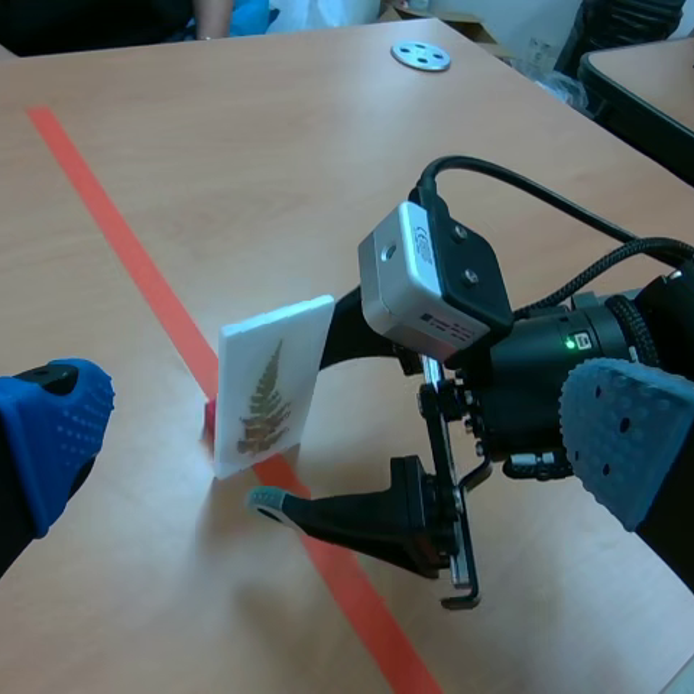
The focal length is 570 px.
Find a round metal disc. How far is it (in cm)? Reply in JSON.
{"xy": [424, 57], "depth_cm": 64.1}
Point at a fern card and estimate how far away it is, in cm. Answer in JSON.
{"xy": [273, 350], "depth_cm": 23.6}
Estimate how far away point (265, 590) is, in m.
0.274
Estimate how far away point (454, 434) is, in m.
0.346
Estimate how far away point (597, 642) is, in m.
0.284
